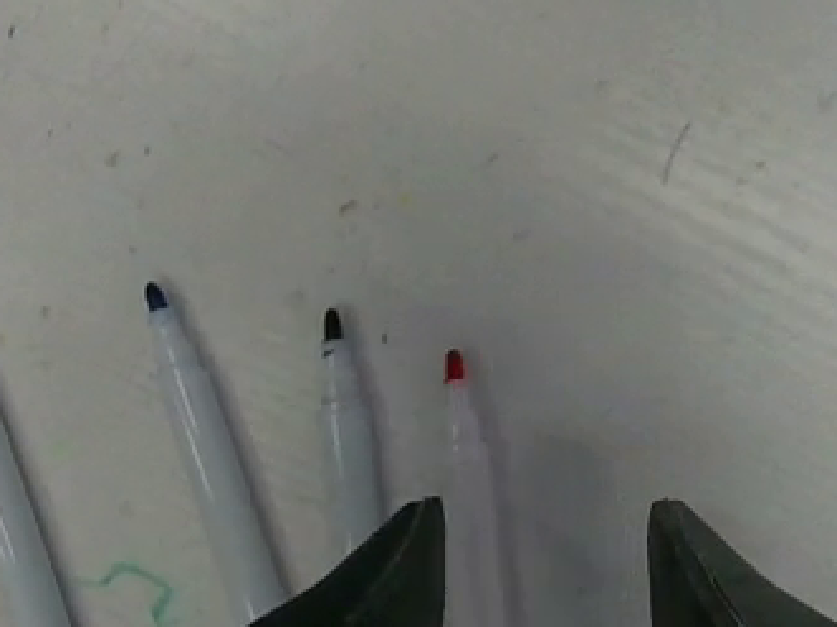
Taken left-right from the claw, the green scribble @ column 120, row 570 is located 80 millimeters to the left.
